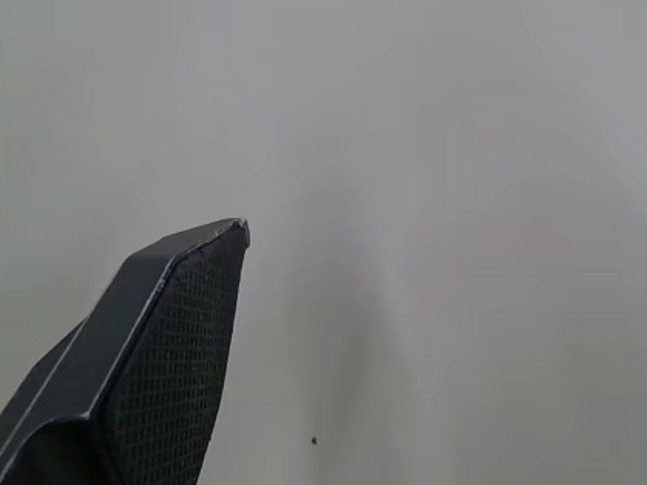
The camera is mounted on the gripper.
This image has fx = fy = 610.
- Which has more distance from the camera: pixel (416, 427) or pixel (118, 348)? Tell me briefly.
- Pixel (416, 427) is further.
- How far from the camera would you say pixel (300, 467) is (cm)? Tell me briefly.
- Its depth is about 12.9 cm.
- What distance separates pixel (453, 431) from the camera (cm)? Tell me briefly.
- The camera is 13.6 cm from pixel (453, 431).
- How far away does pixel (445, 314) sit from the point where this was shot (cm)? Tell me briefly.
- It's 15.4 cm away.
- I want to know how far pixel (408, 453) is from the camera. (Unit: cm) Tell me briefly.
- Roughly 13.3 cm from the viewpoint.
- Pixel (244, 237) from pixel (445, 314), distance (cm)? Tell me briefly.
- That's roughly 7.1 cm.
- Let me know the depth of pixel (244, 237). (Unit: cm) Tell me briefly.
- Roughly 10.1 cm.
- Pixel (453, 431) to pixel (118, 348), how far (cm)? Tell me briefly.
- approx 9.3 cm
